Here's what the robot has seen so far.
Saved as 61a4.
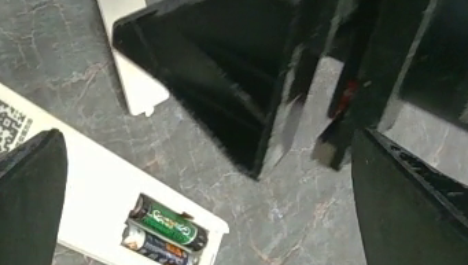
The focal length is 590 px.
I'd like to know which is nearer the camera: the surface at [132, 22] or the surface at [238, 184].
Weighing the surface at [132, 22] against the surface at [238, 184] for camera distance, the nearer is the surface at [132, 22].

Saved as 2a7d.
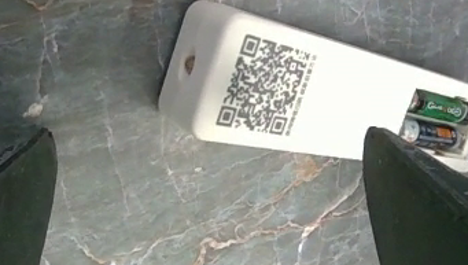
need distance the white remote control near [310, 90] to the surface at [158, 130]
The straight-line distance between the white remote control near [310, 90] and the surface at [158, 130] is 4.6 centimeters.

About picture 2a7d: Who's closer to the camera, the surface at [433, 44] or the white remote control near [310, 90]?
Measured from the camera, the closer of the surface at [433, 44] and the white remote control near [310, 90] is the white remote control near [310, 90].

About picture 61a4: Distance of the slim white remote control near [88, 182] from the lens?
The z-distance from the camera to the slim white remote control near [88, 182] is 20.8 centimeters.

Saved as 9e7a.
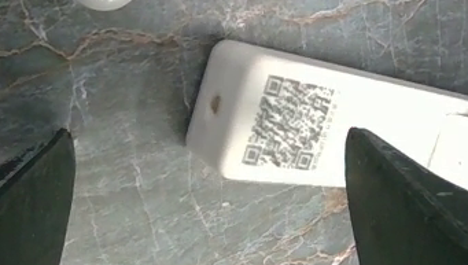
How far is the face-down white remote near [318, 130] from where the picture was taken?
Along the camera's viewing axis, the face-down white remote near [318, 130] is 17.2 centimeters out.

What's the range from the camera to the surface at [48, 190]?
The distance between the lens and the surface at [48, 190] is 12.6 centimeters.

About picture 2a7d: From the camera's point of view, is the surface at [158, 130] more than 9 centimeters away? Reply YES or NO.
YES

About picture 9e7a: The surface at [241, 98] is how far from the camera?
Seen from the camera, the surface at [241, 98] lies at a depth of 15.3 centimeters.

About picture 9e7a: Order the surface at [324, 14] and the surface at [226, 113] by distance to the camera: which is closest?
Comparing how far the surface at [324, 14] and the surface at [226, 113] are from the camera, the nearer is the surface at [226, 113].

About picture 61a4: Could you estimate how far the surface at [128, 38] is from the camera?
The distance from the camera to the surface at [128, 38] comes out to 20.4 centimeters.

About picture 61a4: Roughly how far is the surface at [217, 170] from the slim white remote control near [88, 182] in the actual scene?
The real-world distance between the surface at [217, 170] and the slim white remote control near [88, 182] is approximately 9.8 centimeters.

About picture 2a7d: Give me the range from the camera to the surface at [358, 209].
The surface at [358, 209] appears at a camera distance of 24.8 centimeters.

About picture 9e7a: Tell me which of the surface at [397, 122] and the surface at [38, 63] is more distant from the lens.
For the surface at [397, 122] versus the surface at [38, 63], the deeper object is the surface at [397, 122].

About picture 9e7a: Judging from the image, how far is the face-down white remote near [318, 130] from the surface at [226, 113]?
Measured in 3D, the distance from the face-down white remote near [318, 130] to the surface at [226, 113] is 3.1 centimeters.

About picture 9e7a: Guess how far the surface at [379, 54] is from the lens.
The distance between the lens and the surface at [379, 54] is 20.8 centimeters.

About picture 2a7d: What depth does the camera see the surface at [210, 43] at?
The distance from the camera to the surface at [210, 43] is 15.2 centimeters.

